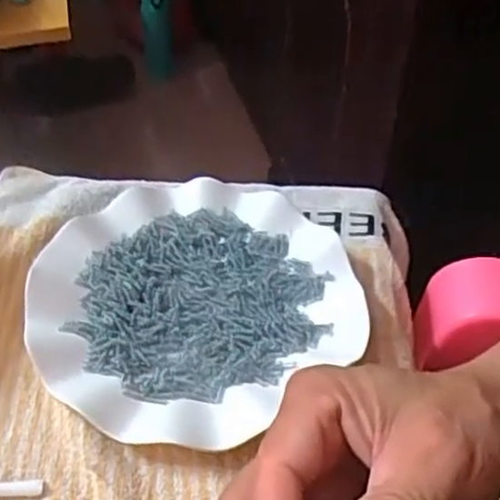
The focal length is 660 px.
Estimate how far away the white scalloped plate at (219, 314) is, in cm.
37.8
